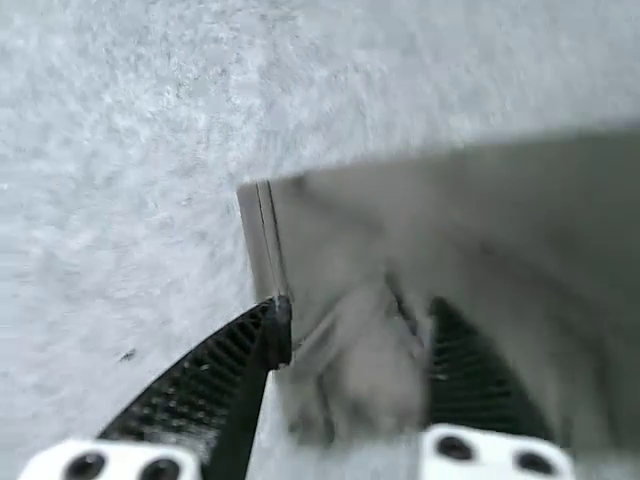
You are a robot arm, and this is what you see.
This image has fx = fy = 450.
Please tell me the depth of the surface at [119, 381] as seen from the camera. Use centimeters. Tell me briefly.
Approximately 27.6 cm.

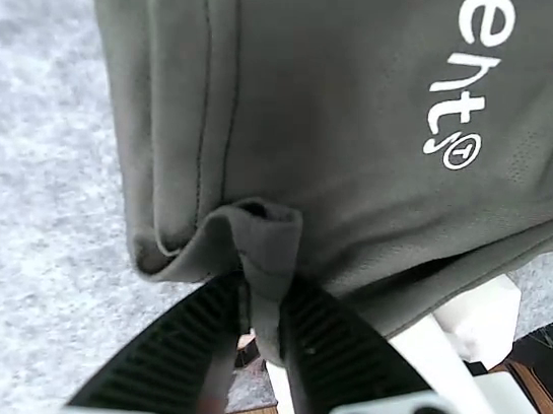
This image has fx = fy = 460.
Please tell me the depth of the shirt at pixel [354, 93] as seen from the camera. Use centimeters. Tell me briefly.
Approximately 11.0 cm.

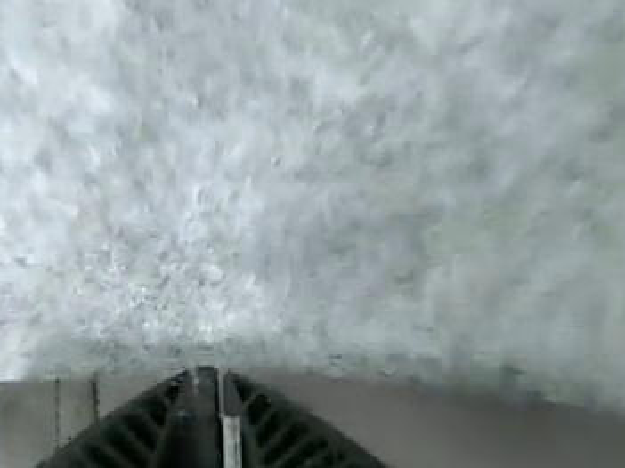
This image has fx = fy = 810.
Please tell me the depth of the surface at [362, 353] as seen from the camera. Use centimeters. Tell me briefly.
Approximately 16.2 cm.

